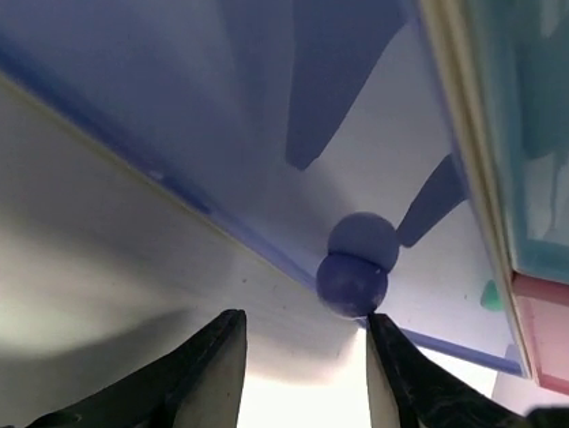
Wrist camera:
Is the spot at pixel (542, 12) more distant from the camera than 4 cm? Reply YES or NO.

YES.

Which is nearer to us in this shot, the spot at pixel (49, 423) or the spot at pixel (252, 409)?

The spot at pixel (49, 423).

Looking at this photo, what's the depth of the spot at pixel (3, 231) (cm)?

10.2 cm.

